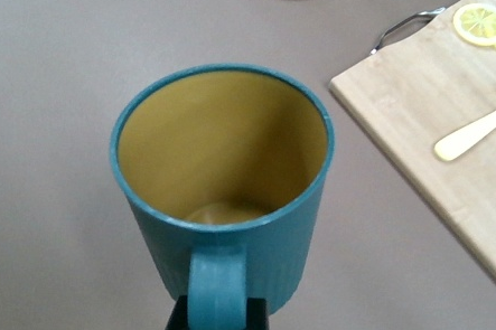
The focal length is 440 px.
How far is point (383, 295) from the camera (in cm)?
39.2
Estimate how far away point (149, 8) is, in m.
0.510
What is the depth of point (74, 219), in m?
0.415
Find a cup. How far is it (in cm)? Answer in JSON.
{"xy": [221, 148], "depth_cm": 20.9}
